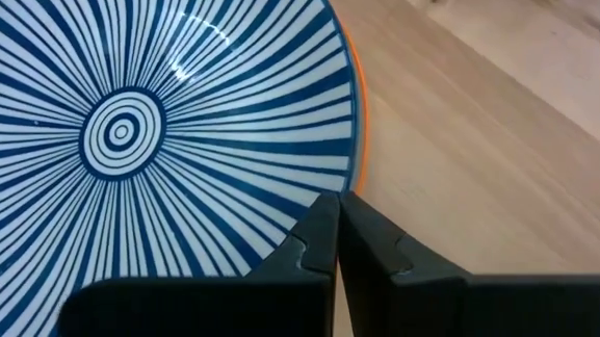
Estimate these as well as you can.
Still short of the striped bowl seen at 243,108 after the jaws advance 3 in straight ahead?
nope
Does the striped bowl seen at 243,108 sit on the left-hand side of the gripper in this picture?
yep
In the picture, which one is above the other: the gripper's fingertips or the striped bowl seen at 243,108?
the striped bowl seen at 243,108
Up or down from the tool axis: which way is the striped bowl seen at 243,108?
up
